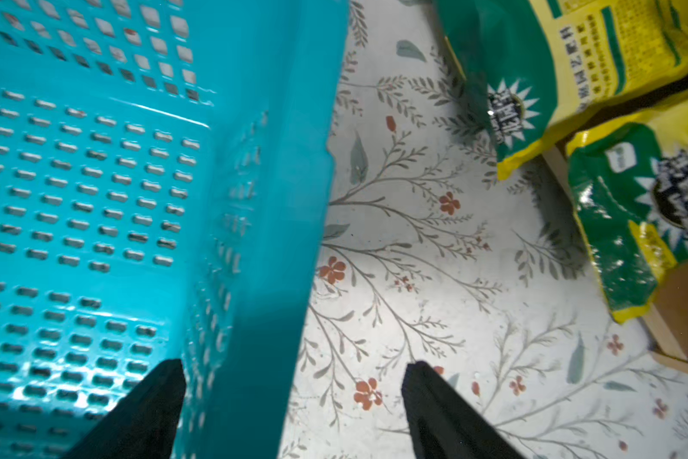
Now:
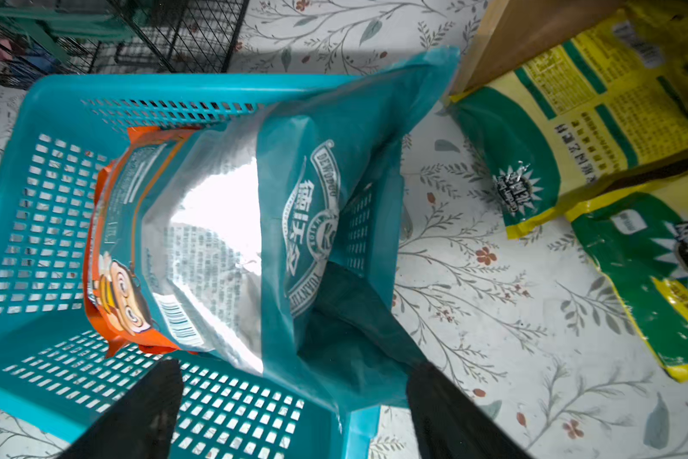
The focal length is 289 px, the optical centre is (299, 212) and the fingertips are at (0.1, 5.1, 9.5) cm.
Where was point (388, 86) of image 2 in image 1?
out of view
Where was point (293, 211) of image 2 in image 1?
out of view
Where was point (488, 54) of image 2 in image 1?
out of view
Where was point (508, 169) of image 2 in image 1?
[499, 85]
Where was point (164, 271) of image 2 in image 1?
out of view
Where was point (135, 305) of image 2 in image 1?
out of view
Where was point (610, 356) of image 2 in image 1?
[549, 303]
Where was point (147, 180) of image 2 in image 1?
out of view
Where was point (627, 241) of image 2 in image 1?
[615, 180]
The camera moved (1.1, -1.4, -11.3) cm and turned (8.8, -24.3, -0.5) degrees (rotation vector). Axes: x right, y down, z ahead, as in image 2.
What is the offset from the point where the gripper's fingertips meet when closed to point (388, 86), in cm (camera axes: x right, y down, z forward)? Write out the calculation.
Same point in image 1: out of view, so can't triangulate
Depth by eye ~ 13.9 cm
Right of the camera ~ 4.3 cm
Down from the camera ~ -5.6 cm
From the fingertips = (right, down, depth) - fingertips = (4.3, -5.6, 13.9) - (0.1, 5.1, 9.5) = (4.2, -10.7, 4.4) cm
Is that point where the fingertips would close? no
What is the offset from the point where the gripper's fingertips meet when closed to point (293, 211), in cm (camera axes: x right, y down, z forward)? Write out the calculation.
Same point in image 1: out of view, so can't triangulate
Depth by eye ~ 12.7 cm
Right of the camera = (x - centre x) * depth / focal length = (293 - 299) * 12.7 / 289 = -0.3 cm
Down from the camera = (y - centre y) * depth / focal length = (211 - 212) * 12.7 / 289 = 0.0 cm
From the fingertips = (right, down, depth) - fingertips = (-0.3, 0.0, 12.7) - (0.1, 5.1, 9.5) = (-0.4, -5.1, 3.2) cm
Is that point where the fingertips would close? no
